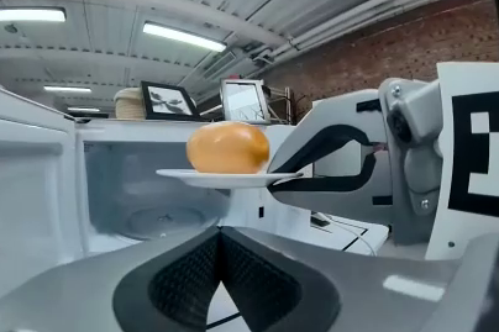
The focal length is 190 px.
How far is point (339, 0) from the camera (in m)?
1.906
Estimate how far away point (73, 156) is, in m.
0.213
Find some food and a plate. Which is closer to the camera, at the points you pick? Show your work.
Food: pixel (227, 148), depth ≈ 17.0 cm
Plate: pixel (214, 178), depth ≈ 14.3 cm
Depths: 14.3 < 17.0
Closer: plate
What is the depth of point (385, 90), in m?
0.093
